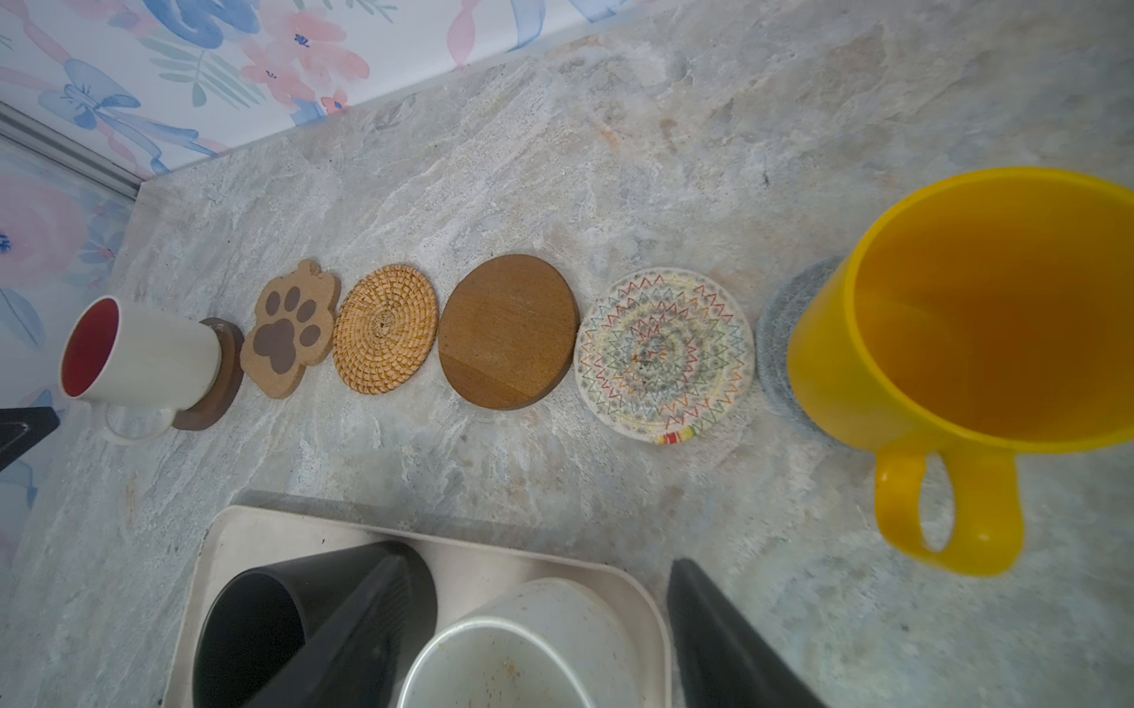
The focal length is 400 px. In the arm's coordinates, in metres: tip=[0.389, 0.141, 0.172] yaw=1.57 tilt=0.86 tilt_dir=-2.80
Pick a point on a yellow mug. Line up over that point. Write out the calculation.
Yellow mug: pixel (963, 345)
Spot straight below the gripper: (629, 530)
Gap right in the picture ≈ 0.163 m
Gap up in the picture ≈ 0.079 m
Picture right, in the arm's axes = (cos(yaw), sin(yaw)) = (cos(1.57), sin(1.57)) = (0.001, 1.000)
Picture up, in the arm's axes = (-sin(yaw), cos(yaw)) = (-1.000, 0.001)
Move = gap right × picture right + gap up × picture up = 0.163 × (0.001, 1.000) + 0.079 × (-1.000, 0.001) = (-0.079, 0.163) m
Target = tip + move = (0.389, 0.141) + (-0.079, 0.163) = (0.310, 0.304) m
Distance to move = √((-0.079)² + 0.163²) = 0.181 m
Lined up already (within 0.02 m)? 0.181 ≥ 0.02, so no
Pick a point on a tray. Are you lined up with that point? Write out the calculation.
Tray: pixel (254, 537)
Spot straight below the gripper: (629, 530)
Gap right in the picture ≈ -0.310 m
Gap up in the picture ≈ -0.011 m
Picture right, in the arm's axes = (cos(yaw), sin(yaw)) = (cos(1.57), sin(1.57)) = (0.001, 1.000)
Picture up, in the arm's axes = (-sin(yaw), cos(yaw)) = (-1.000, 0.001)
Move = gap right × picture right + gap up × picture up = -0.310 × (0.001, 1.000) + (-0.011) × (-1.000, 0.001) = (0.011, -0.310) m
Target = tip + move = (0.389, 0.141) + (0.011, -0.310) = (0.400, -0.169) m
Distance to move = √(0.011² + (-0.310)²) = 0.310 m
Lined up (within 0.02 m)? 0.310 ≥ 0.02, so no
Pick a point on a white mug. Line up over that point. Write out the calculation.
White mug: pixel (139, 355)
Spot straight below the gripper: (629, 530)
Gap right in the picture ≈ -0.381 m
Gap up in the picture ≈ 0.125 m
Picture right, in the arm's axes = (cos(yaw), sin(yaw)) = (cos(1.57), sin(1.57)) = (0.001, 1.000)
Picture up, in the arm's axes = (-sin(yaw), cos(yaw)) = (-1.000, 0.001)
Move = gap right × picture right + gap up × picture up = -0.381 × (0.001, 1.000) + 0.125 × (-1.000, 0.001) = (-0.125, -0.381) m
Target = tip + move = (0.389, 0.141) + (-0.125, -0.381) = (0.264, -0.240) m
Distance to move = √((-0.125)² + (-0.381)²) = 0.401 m
Lined up already (within 0.02 m)? 0.401 ≥ 0.02, so no
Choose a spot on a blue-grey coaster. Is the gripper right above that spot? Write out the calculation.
Blue-grey coaster: pixel (785, 308)
Spot straight below the gripper: (629, 530)
Gap right in the picture ≈ 0.099 m
Gap up in the picture ≈ 0.112 m
Picture right, in the arm's axes = (cos(yaw), sin(yaw)) = (cos(1.57), sin(1.57)) = (0.001, 1.000)
Picture up, in the arm's axes = (-sin(yaw), cos(yaw)) = (-1.000, 0.001)
Move = gap right × picture right + gap up × picture up = 0.099 × (0.001, 1.000) + 0.112 × (-1.000, 0.001) = (-0.112, 0.099) m
Target = tip + move = (0.389, 0.141) + (-0.112, 0.099) = (0.277, 0.240) m
Distance to move = √((-0.112)² + 0.099²) = 0.149 m
Lined up (within 0.02 m)? 0.149 ≥ 0.02, so no
